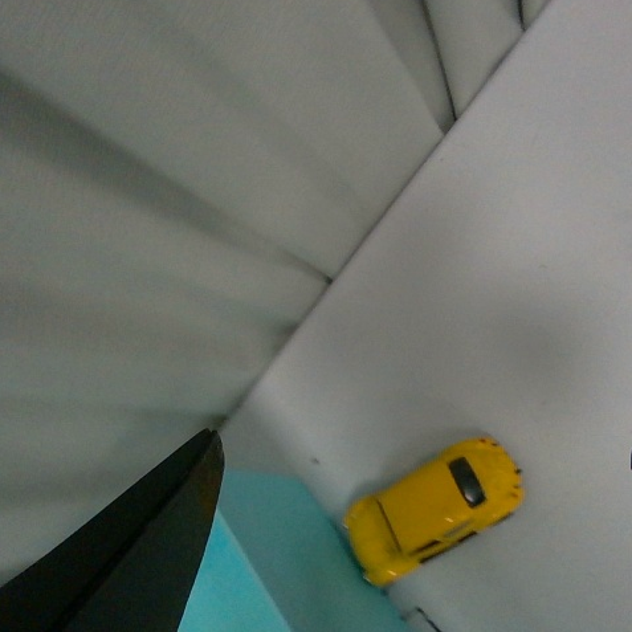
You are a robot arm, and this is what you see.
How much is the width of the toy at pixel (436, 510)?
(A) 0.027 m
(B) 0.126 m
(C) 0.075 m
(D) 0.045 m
D
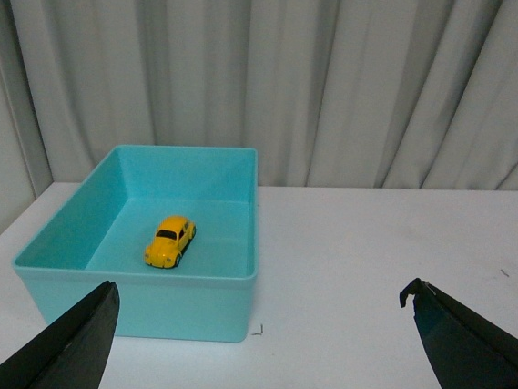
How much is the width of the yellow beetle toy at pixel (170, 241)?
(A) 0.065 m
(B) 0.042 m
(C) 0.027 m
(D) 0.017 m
B
